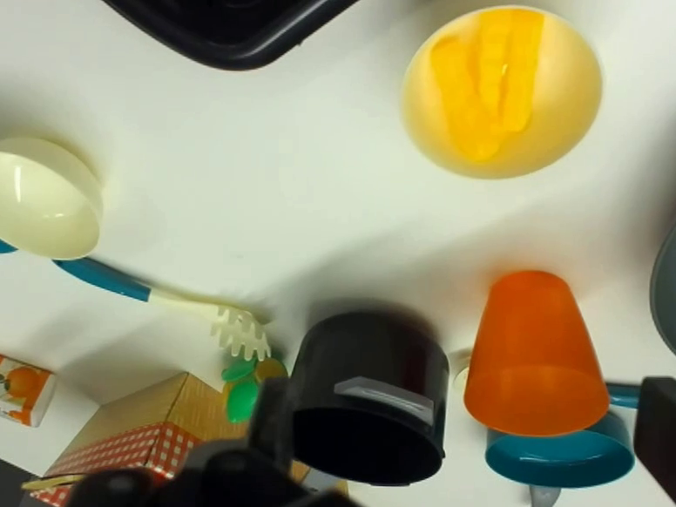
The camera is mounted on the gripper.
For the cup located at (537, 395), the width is 2.8 inches.
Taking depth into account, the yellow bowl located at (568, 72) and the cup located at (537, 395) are 7.7 inches apart.
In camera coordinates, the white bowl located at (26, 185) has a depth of 15.2 inches.
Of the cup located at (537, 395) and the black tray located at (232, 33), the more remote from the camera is the cup.
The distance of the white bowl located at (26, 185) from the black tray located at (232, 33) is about 7.2 inches.
